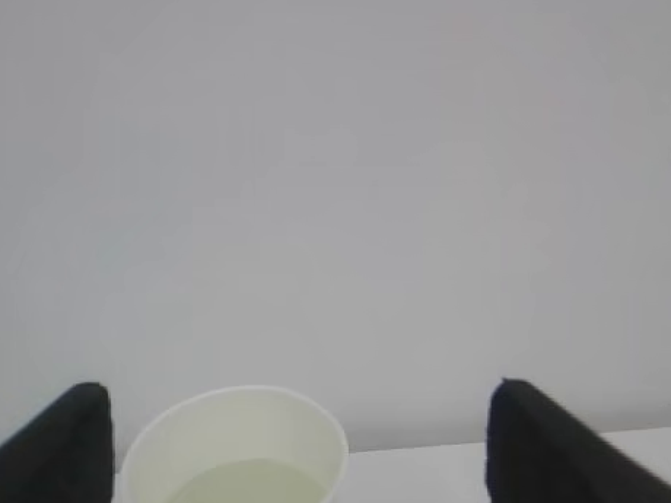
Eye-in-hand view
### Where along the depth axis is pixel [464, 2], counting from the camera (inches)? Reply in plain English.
The range from the camera to pixel [464, 2] is 13.8 in.

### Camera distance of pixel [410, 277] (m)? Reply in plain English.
From where the picture was taken, pixel [410, 277] is about 0.419 m away.

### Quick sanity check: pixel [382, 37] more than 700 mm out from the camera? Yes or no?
no

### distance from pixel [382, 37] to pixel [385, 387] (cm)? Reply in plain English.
The vector from pixel [382, 37] to pixel [385, 387] has a length of 21.4 cm.

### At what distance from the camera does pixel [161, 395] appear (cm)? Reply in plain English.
In this image, the depth of pixel [161, 395] is roughly 43.2 cm.

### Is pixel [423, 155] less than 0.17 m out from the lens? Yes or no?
no

